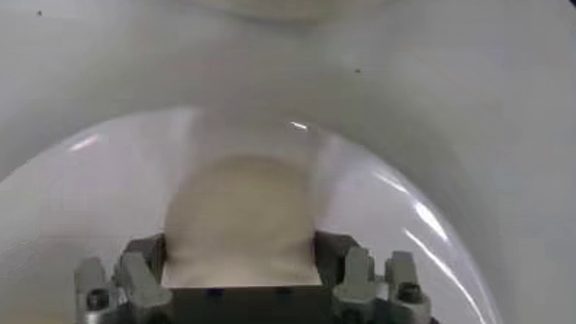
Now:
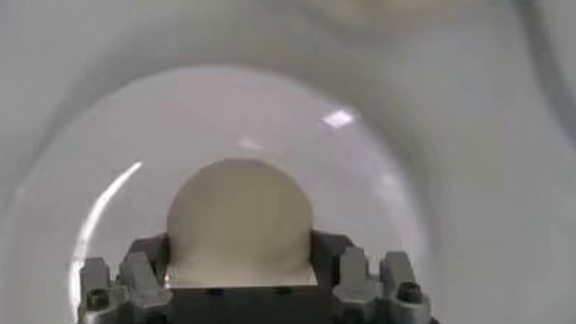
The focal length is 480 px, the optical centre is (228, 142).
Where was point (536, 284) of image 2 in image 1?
out of view
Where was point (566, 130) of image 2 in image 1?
out of view
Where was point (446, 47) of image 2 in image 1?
[432, 13]
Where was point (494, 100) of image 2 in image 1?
[515, 65]
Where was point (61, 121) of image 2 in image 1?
out of view
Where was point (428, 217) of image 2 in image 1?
[476, 241]
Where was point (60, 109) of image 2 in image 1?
out of view
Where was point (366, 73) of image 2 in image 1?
[337, 73]
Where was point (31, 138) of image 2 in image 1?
out of view
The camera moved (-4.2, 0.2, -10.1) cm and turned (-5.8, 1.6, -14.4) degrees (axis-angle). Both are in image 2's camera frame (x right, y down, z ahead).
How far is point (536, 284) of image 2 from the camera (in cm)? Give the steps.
Same point in image 1: out of view, so can't triangulate
Depth by eye ~ 40.2 cm
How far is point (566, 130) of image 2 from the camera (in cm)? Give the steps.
Same point in image 1: out of view, so can't triangulate
Depth by eye ~ 40.8 cm
